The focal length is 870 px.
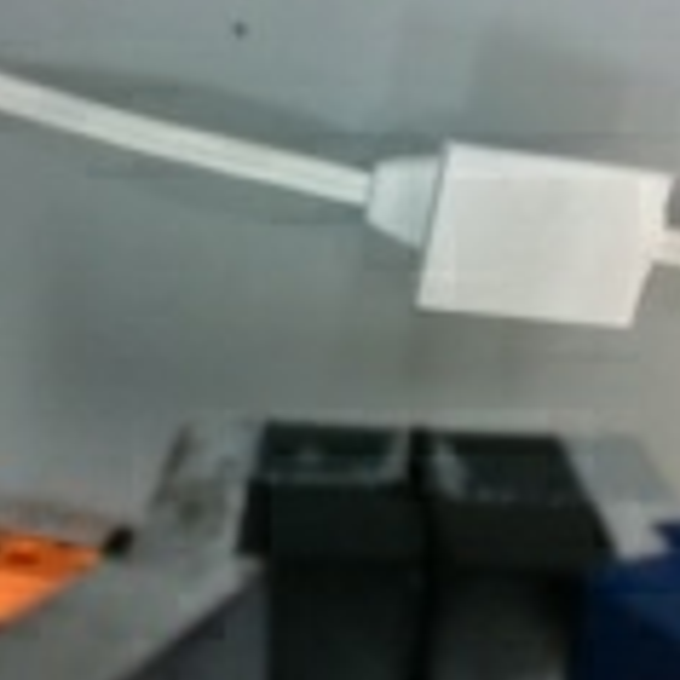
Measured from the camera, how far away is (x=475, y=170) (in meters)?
0.155

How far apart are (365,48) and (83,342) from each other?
0.087 metres

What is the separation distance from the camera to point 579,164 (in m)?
0.158

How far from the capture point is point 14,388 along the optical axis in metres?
0.200

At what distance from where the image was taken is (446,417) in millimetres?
200

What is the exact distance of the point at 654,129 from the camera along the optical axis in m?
0.178

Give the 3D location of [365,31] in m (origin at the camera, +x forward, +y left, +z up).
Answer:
(0.174, -0.005, 0.060)

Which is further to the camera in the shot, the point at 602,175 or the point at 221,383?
the point at 221,383

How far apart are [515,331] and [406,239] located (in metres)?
0.038

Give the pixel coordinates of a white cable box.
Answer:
[533, 233]

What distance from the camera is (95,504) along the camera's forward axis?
210 mm

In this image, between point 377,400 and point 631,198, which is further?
point 377,400

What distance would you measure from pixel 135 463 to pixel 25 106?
0.081 m

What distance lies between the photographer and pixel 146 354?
0.196m

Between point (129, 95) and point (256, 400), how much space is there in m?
0.070

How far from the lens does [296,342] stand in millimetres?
195

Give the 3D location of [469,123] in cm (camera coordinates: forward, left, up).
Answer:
(17.9, -2.6, 4.4)
